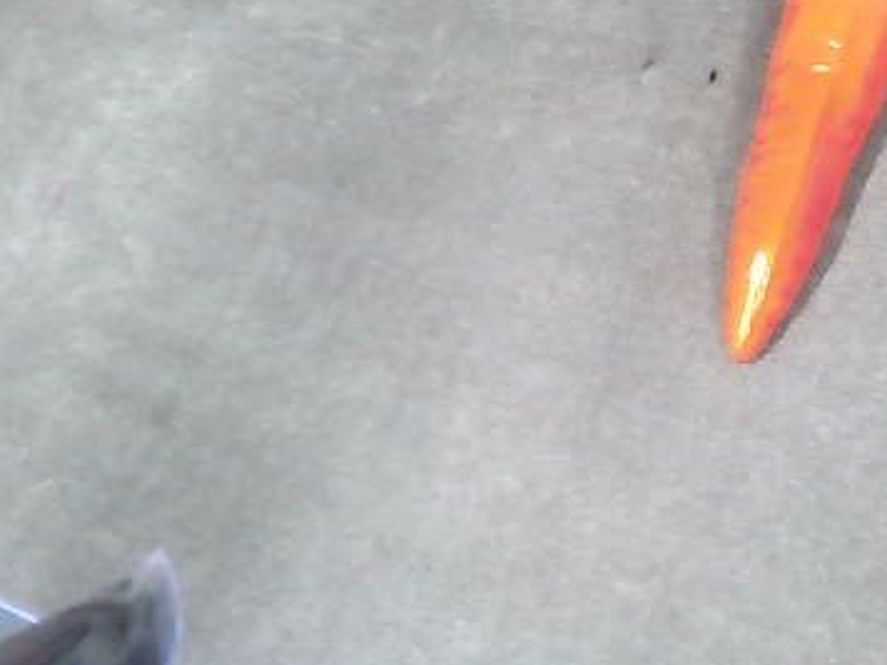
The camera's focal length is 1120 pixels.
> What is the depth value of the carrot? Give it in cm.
34.0
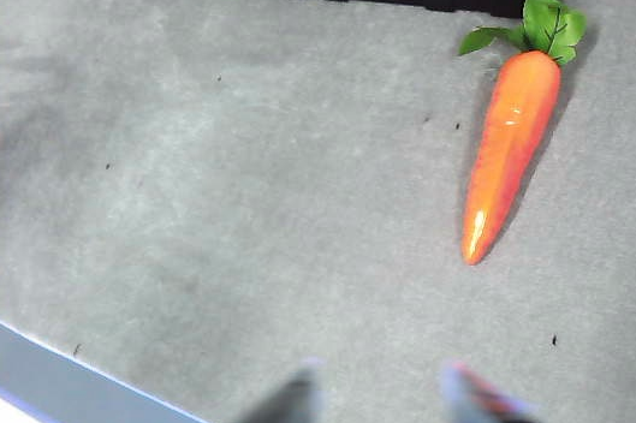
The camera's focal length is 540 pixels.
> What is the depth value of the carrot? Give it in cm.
33.9
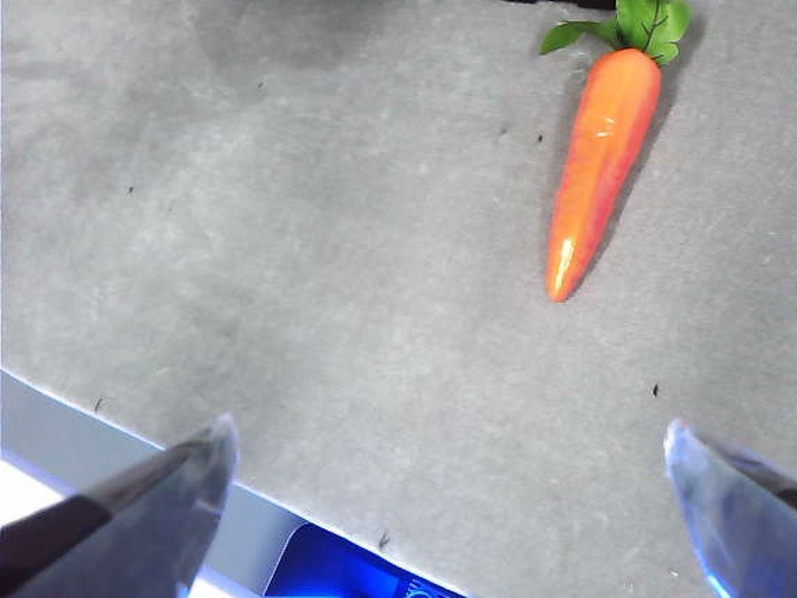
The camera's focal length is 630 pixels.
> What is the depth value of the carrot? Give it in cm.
33.3
